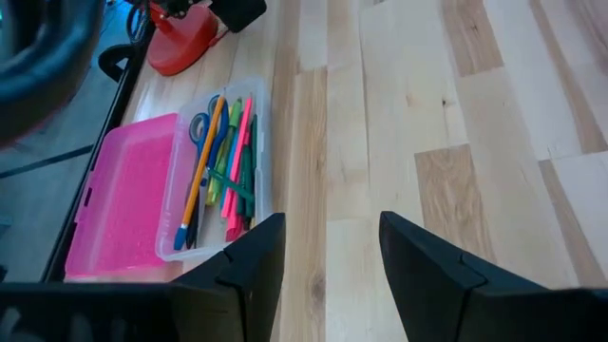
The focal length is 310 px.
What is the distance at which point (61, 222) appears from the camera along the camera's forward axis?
6.910 ft

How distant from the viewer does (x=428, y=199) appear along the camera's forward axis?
0.263 meters

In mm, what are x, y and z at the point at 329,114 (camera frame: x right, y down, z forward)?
(26, -68, 350)

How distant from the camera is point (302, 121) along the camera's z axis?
363 mm

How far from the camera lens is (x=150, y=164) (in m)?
0.439

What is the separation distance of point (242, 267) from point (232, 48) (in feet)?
1.628

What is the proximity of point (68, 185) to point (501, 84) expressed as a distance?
2.789 m

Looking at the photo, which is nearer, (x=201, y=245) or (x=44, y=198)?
(x=201, y=245)

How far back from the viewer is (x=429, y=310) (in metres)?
0.071

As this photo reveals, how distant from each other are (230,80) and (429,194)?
33.7 cm

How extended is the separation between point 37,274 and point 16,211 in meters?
0.835

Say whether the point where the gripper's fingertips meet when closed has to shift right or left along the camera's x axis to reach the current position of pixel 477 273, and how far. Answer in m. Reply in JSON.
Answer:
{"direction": "right", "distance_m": 0.025}

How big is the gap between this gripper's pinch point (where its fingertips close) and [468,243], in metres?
0.174

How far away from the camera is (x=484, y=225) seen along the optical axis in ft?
0.774

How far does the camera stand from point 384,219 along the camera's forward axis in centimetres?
10.2

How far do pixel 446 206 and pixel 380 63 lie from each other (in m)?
0.184

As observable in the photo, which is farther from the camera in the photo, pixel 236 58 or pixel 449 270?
pixel 236 58

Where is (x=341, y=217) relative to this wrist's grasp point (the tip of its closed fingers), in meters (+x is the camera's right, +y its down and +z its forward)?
(0.024, 0.021, 0.181)

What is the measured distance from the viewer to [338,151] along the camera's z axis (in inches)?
12.75

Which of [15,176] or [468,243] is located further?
[15,176]

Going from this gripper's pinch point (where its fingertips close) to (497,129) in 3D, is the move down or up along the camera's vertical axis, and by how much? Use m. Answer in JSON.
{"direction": "up", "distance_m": 0.057}

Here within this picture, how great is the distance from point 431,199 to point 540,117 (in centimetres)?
11.1

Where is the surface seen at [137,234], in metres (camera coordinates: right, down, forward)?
(-0.217, 0.077, 0.393)

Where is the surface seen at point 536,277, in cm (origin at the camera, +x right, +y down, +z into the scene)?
(15.8, 7.1, 20.9)

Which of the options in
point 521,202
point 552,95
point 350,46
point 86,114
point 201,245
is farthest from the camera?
point 86,114

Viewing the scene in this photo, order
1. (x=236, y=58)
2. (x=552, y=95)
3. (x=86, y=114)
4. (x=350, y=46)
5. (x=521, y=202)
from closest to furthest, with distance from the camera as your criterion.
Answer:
(x=521, y=202)
(x=552, y=95)
(x=350, y=46)
(x=236, y=58)
(x=86, y=114)

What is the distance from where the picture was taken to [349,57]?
1.231ft
